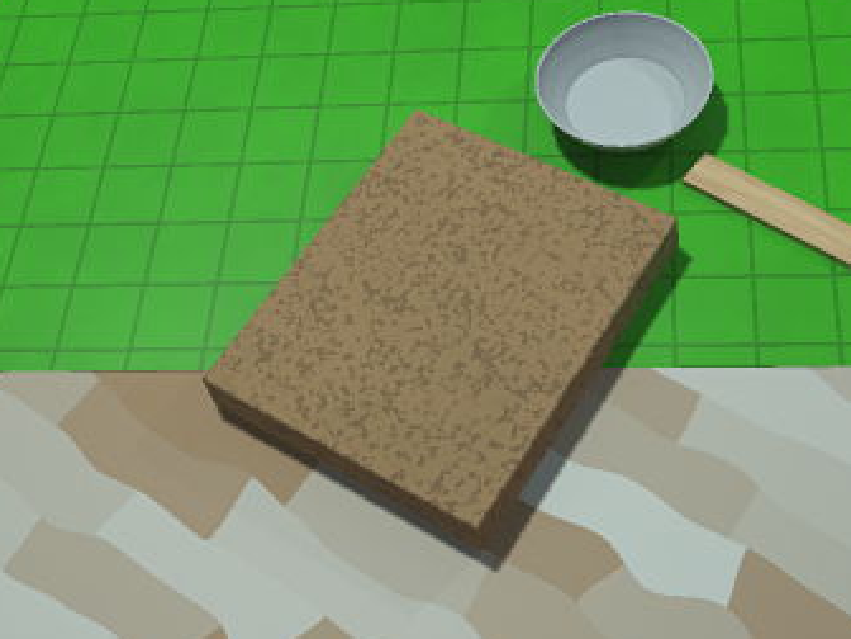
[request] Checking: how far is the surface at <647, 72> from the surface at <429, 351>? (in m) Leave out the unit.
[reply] 0.195
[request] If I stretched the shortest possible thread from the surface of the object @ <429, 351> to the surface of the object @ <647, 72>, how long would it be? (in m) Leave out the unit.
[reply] 0.018
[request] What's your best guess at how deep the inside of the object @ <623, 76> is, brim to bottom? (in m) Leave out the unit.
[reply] 0.019
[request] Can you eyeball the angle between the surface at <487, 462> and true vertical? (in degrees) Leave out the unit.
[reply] 90
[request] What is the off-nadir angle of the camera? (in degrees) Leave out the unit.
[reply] 33
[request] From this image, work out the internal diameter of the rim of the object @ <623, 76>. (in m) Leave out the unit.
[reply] 0.083
